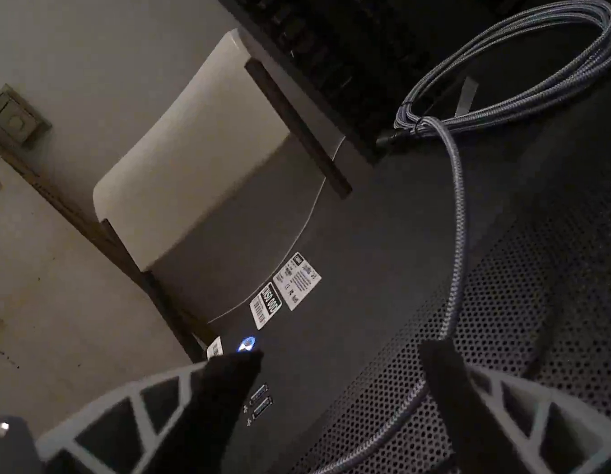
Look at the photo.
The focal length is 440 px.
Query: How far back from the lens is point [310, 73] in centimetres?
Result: 102.6 cm
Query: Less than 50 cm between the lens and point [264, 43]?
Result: no
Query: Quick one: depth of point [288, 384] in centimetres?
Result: 23.7 cm
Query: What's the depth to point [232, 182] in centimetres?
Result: 85.0 cm
